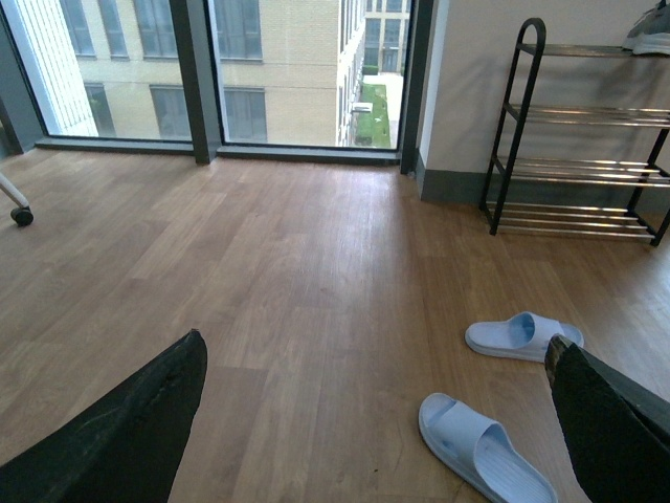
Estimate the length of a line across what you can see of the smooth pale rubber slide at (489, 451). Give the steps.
Physical size ≈ 8.7 cm
Opposite edges: (467, 480), (505, 433)
Apparent size = √((505 − 467)² + (480 − 433)²) = 60 px
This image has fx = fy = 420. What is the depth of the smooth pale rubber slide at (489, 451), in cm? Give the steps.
Distance = focal length × physical size ÷ apparent size = 420 × 8.7 ÷ 60 = 60.9 cm
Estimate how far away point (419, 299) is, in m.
0.92
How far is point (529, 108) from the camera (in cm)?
115.7
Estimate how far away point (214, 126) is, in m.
1.63
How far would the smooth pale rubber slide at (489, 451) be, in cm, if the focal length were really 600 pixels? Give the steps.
Distance = focal length × physical size ÷ apparent size = 600 × 8.7 ÷ 60 = 87.0 cm
